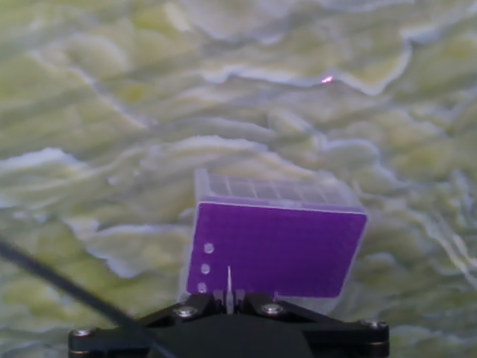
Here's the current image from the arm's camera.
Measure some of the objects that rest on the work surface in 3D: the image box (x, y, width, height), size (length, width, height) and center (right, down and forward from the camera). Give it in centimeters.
purple pipette tip box: [186, 169, 182, 129]; [11.8, 8.0, 4.6]; [2.3, 4.1, 33.6] cm

